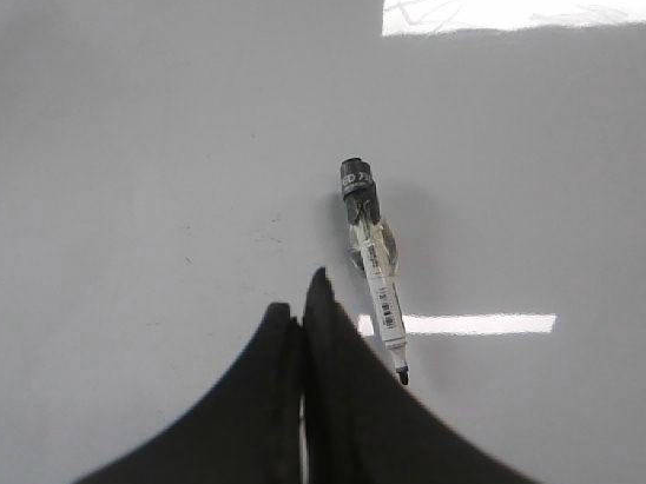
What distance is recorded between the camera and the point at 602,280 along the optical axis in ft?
1.206

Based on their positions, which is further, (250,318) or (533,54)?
(533,54)

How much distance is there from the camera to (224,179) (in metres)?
0.383

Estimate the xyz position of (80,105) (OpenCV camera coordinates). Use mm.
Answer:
(-167, -94, 395)

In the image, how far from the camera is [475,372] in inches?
14.02

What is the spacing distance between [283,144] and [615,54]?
236 millimetres

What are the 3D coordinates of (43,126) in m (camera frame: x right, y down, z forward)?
(-0.191, -0.079, 0.392)

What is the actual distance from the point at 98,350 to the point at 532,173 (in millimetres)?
297

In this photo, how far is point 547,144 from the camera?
0.388 m

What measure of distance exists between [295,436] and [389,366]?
10.86 inches

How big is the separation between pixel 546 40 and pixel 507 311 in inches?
7.55

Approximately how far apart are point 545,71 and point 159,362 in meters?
0.318

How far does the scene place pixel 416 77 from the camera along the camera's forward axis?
399 millimetres

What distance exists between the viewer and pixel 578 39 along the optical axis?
1.328 feet

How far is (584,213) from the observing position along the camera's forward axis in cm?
37.7

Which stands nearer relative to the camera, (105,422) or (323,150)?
(105,422)

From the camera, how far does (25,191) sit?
38.2 centimetres

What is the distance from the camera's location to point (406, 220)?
37.7 cm

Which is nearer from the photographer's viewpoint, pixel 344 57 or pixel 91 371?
pixel 91 371

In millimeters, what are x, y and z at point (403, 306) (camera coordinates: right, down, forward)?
(50, 40, 365)

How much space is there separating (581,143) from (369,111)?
5.53 inches
